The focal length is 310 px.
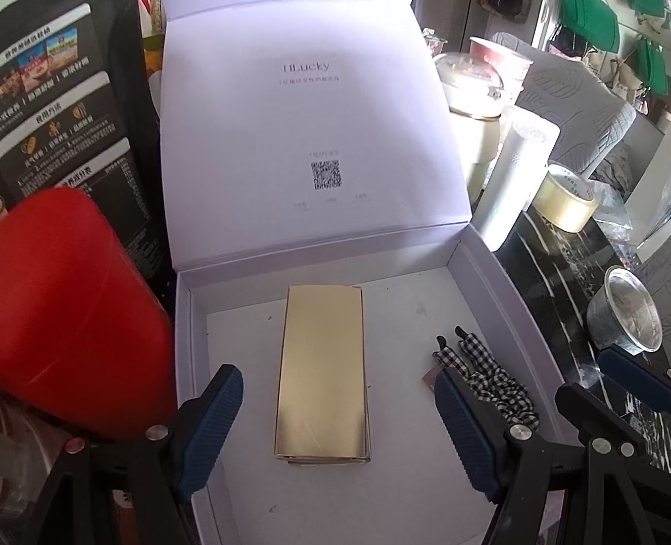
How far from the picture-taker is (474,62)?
0.722ft

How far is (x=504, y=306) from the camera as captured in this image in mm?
204

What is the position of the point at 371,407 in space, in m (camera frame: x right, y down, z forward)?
(0.024, 0.091, 0.194)

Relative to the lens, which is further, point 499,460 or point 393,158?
point 393,158

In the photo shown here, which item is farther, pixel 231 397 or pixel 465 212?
pixel 465 212

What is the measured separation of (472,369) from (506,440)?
0.500ft

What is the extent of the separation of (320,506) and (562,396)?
15.2cm

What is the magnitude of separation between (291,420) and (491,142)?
0.274m

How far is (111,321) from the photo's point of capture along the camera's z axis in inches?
4.17

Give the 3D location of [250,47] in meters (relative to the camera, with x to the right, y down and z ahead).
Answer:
(-0.065, -0.175, 0.188)

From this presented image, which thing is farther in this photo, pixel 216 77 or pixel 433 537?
pixel 216 77

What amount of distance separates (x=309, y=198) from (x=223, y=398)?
143mm

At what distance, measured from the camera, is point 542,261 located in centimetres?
29.2

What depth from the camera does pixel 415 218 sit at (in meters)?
0.219

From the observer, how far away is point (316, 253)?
21.3 centimetres

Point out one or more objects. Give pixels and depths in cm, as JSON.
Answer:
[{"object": "open white gift box", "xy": [504, 298], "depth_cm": 20.3}, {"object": "shiny gold carton", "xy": [322, 374], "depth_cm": 15.4}]

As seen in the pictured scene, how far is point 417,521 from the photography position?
146 millimetres

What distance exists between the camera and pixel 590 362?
217 mm
